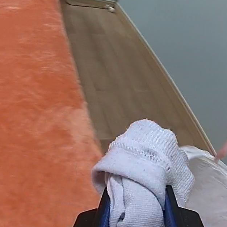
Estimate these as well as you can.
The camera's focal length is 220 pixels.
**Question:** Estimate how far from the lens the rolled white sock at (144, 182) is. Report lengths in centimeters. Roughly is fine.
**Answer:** Somewhere near 10 centimeters.

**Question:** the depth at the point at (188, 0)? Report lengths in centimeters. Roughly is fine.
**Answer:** Close to 120 centimeters.

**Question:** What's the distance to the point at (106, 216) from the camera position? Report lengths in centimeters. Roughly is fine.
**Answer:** I'd estimate 9 centimeters.

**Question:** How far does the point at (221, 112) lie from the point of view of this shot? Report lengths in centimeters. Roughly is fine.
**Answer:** I'd say 106 centimeters.

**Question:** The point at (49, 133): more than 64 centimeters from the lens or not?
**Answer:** No

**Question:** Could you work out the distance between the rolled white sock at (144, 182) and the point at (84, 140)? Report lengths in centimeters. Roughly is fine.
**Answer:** About 30 centimeters.

